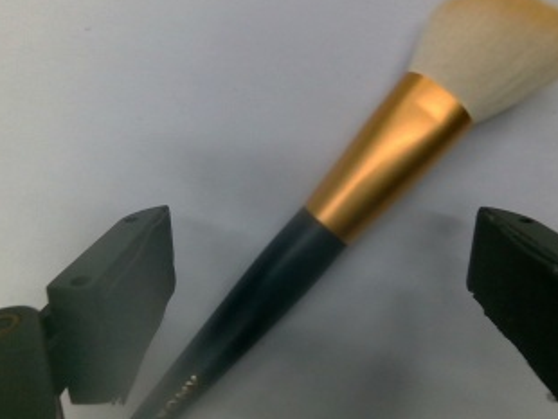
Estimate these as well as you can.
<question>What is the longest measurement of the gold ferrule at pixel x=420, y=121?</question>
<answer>approx. 1.8 inches</answer>
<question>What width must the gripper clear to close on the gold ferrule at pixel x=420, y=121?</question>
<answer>approx. 0.8 inches</answer>
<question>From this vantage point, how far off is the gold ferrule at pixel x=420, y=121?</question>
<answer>approx. 3.9 inches</answer>
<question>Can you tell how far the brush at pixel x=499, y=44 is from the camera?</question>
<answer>approx. 3.7 inches</answer>
